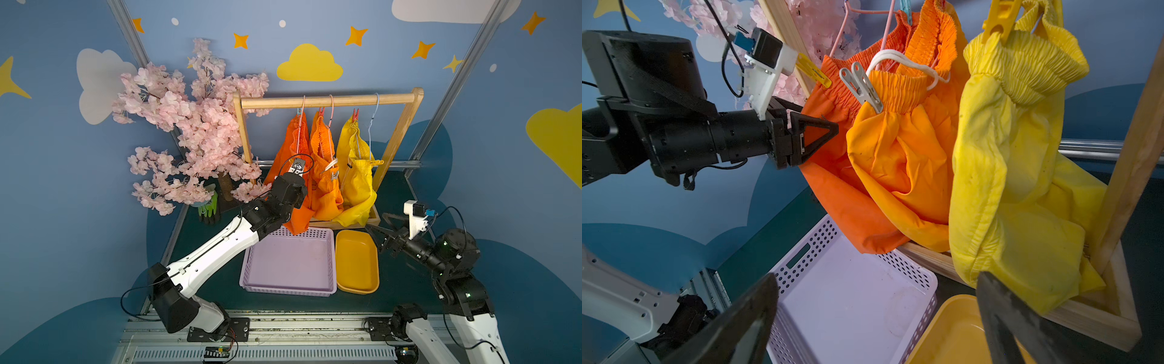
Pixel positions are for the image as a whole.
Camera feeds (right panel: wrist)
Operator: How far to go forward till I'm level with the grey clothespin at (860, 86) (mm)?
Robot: 167 millimeters or so.
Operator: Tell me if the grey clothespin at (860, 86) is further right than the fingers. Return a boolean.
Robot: False
